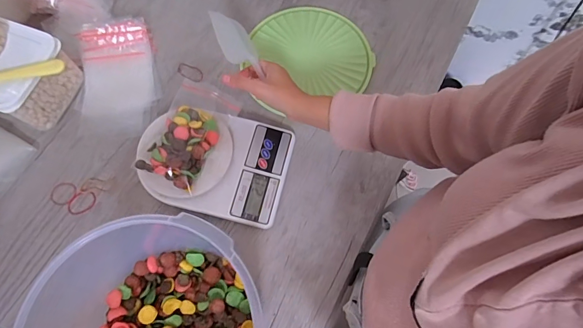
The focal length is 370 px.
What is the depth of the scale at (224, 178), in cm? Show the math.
Opposite edges: (138, 144), (285, 181)
Actual size: about 21.4 cm
Size in the image = sqrt((285 - 138)^2 + (181 - 144)^2) = 152 px
Depth = focal length * actual size / size in the image = 370 * 21.4 / 152 = 52.1 cm
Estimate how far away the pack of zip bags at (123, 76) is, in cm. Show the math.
Opposite edges: (130, 17), (130, 136)
Actual size: about 18.8 cm
Size in the image = 136 - 17 = 119 px
Depth = focal length * actual size / size in the image = 370 * 18.8 / 119 = 58.5 cm
